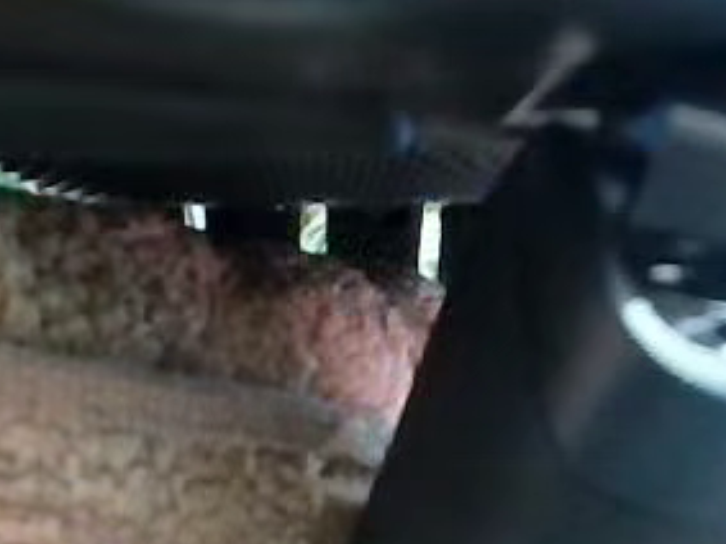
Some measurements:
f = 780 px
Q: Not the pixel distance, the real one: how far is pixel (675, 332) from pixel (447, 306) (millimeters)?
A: 22mm
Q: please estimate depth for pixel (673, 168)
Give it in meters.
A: 0.053m
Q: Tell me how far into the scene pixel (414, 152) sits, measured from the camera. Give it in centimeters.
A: 6.9cm
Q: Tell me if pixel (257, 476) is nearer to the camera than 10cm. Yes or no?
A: yes
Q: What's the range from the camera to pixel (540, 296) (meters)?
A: 0.058m
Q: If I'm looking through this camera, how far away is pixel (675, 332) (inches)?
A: 2.0in
